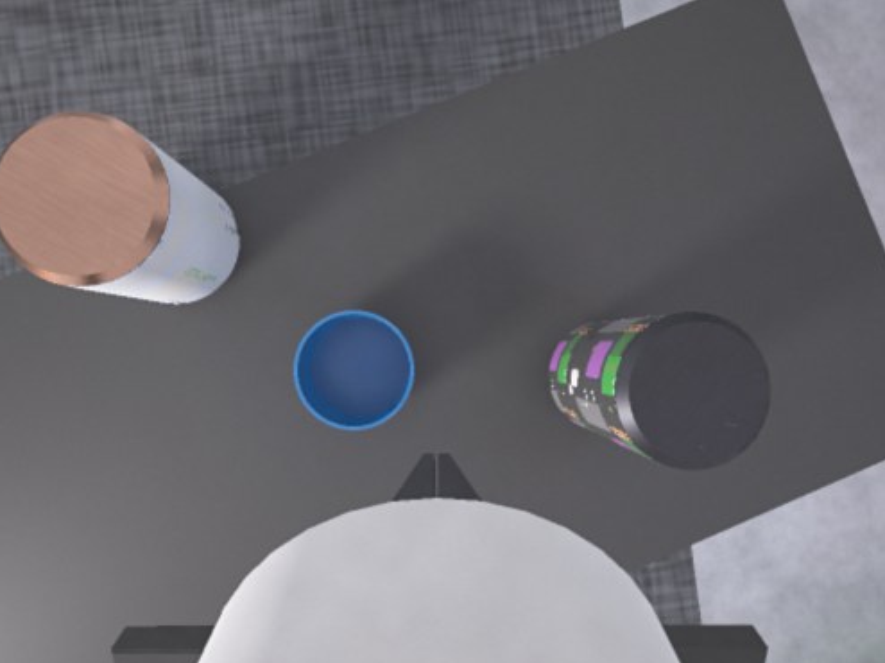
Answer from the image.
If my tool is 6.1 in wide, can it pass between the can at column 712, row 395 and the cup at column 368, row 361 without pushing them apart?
no
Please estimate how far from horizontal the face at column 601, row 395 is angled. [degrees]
90
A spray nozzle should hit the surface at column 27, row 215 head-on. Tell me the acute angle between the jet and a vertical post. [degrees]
0
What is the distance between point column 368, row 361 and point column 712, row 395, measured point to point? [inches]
7.5
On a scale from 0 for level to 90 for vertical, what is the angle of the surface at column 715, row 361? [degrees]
0
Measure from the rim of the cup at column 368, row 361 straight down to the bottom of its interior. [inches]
1.7
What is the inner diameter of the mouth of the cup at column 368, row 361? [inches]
2.3
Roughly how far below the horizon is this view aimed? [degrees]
86
